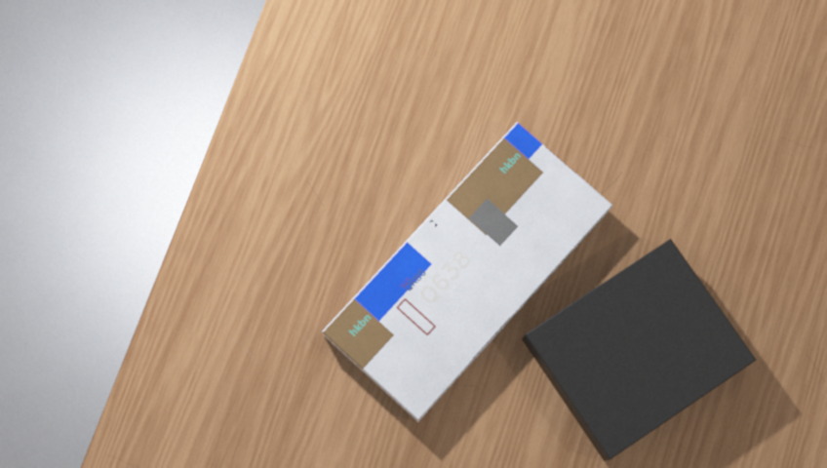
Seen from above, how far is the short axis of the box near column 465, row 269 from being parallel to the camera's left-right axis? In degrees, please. 38
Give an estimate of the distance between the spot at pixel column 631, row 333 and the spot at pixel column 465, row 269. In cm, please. 12.1
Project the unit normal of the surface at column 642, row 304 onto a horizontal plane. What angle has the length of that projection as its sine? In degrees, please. 0
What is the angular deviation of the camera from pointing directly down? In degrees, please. 11
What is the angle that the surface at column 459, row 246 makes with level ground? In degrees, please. 0
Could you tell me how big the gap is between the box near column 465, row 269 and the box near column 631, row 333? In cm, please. 1.5
